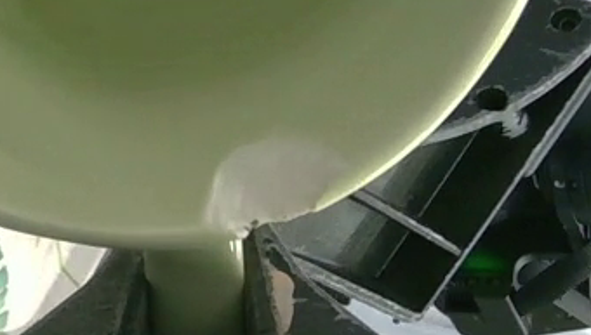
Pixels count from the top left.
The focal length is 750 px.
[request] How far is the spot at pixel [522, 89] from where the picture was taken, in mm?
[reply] about 204 millimetres
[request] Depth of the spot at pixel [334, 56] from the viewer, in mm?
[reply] about 125 millimetres
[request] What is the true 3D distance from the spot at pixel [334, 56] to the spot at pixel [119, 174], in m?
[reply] about 0.041 metres
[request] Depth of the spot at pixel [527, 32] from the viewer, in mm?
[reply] about 214 millimetres
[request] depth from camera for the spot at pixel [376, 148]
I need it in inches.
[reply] about 4.5 inches
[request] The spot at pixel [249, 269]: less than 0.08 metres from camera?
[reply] no
